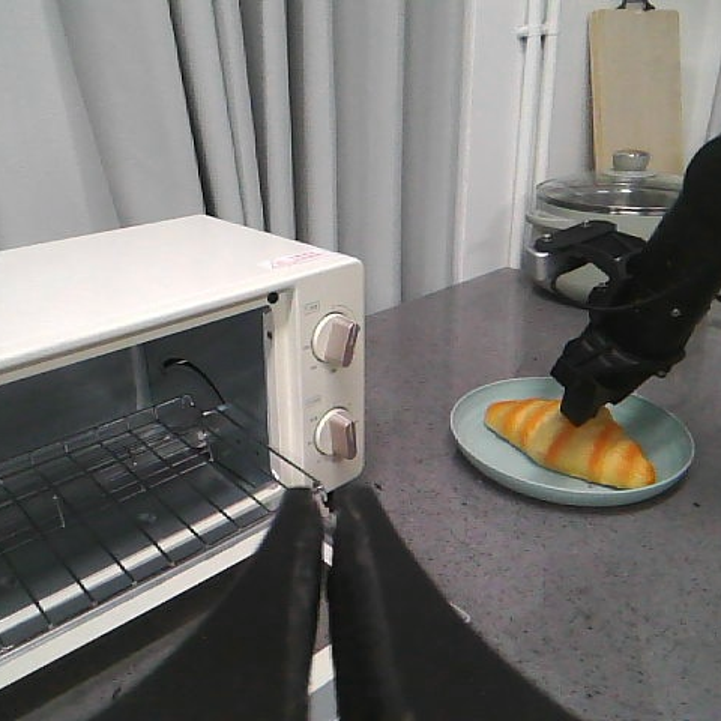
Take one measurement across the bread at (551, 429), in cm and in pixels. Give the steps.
Real size ≈ 14.3 cm
Edges: (487, 410), (648, 459)
Size in pixels = sqrt((648 - 487)^2 + (459 - 410)^2) = 168 px
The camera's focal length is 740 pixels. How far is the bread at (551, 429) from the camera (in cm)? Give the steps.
Depth = focal length * real size / size in pixels = 740 * 14.3 / 168 = 63.0 cm
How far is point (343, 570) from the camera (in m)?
0.092
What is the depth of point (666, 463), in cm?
62.6
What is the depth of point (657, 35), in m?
1.229
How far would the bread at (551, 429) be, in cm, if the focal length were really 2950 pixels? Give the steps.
Depth = focal length * real size / size in pixels = 2950 * 14.3 / 168 = 251.1 cm
